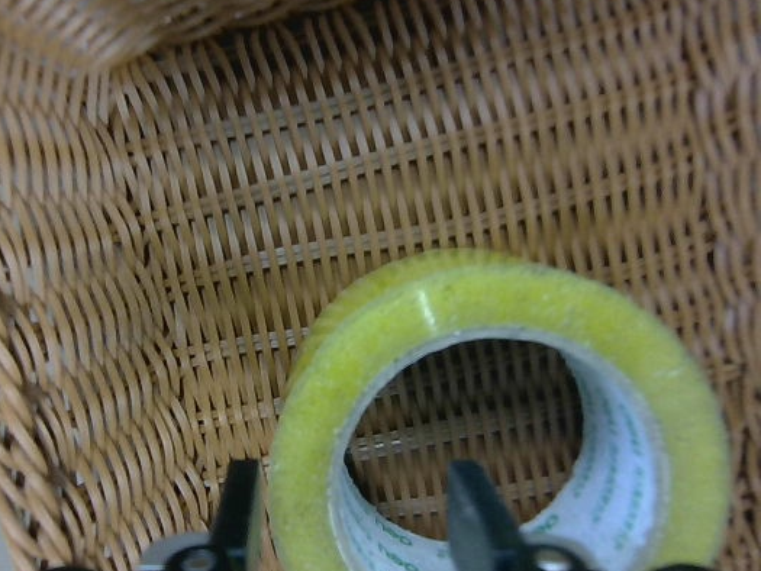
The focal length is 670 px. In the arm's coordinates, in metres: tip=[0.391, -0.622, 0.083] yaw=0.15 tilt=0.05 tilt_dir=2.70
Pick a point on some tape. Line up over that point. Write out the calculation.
Tape: at (647, 489)
Where the gripper would land: (349, 463)
Error right in the image ≈ 0.084 m
Error up in the image ≈ -0.010 m
Image right, in the arm's axes = (cos(yaw), sin(yaw)) = (cos(0.15), sin(0.15)) = (0.989, 0.149)
Image up, in the arm's axes = (-sin(yaw), cos(yaw)) = (-0.149, 0.989)
Move = error right · image right + error up · image up = 0.084 · (0.989, 0.149) + (-0.010) · (-0.149, 0.989) = (0.085, 0.003) m
Goal = tip + move = (0.391, -0.622) + (0.085, 0.003) = (0.476, -0.619) m
Distance to move = √(0.085² + 0.003²) = 0.085 m
Already lined up (within 0.02 m)? 0.085 ≥ 0.02, so no
